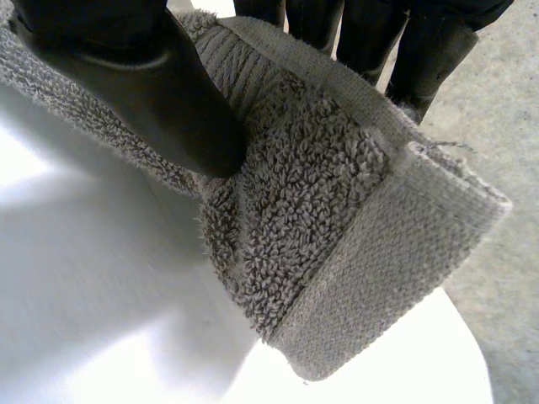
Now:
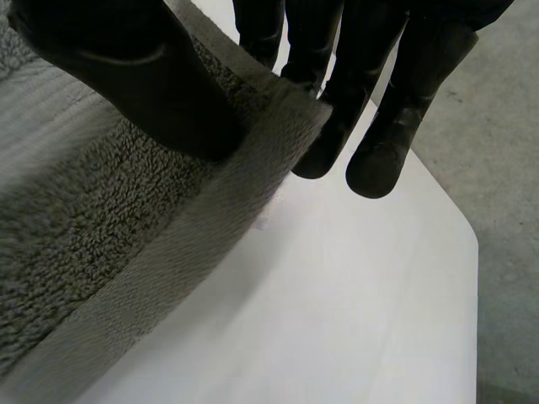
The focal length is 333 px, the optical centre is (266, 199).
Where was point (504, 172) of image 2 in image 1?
[513, 297]
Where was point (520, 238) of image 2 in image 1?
[526, 366]
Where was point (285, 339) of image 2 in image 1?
out of view
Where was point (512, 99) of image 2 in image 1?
[524, 231]
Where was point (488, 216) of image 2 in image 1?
[495, 338]
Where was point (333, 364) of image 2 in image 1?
out of view
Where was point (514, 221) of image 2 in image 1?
[522, 348]
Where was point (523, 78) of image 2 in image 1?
[535, 215]
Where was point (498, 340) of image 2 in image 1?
out of view
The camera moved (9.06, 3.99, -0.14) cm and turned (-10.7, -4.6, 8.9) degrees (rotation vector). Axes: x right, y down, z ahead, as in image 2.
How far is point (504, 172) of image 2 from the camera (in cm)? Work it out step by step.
Match in image 1: (513, 297)
Lens distortion: small
With the camera's turn undone = (513, 297) rotated by (10.7, 4.6, -8.9) degrees = (558, 194)
Disparity in x = 558 - 504 = 54 px
Pixels from centre = 558 - 266 = 292 px
Depth = (focal length · move right - pixels from centre · move ahead) / disparity = (333 · 9.06 - 292 · (-0.14)) / 54 = (3016.98 - (-40.88)) / 54 = 3057.86 / 54 = 56.6 cm
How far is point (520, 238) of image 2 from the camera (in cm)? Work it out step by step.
Match in image 1: (526, 366)
Lens distortion: small
With the camera's turn undone = (526, 366) rotated by (10.7, 4.6, -8.9) degrees = (572, 260)
Disparity in x = 572 - 520 = 52 px
Pixels from centre = 572 - 266 = 306 px
Depth = (focal length · move right - pixels from centre · move ahead) / disparity = (333 · 9.06 - 306 · (-0.14)) / 52 = (3016.98 - (-42.84)) / 52 = 3059.82 / 52 = 58.8 cm
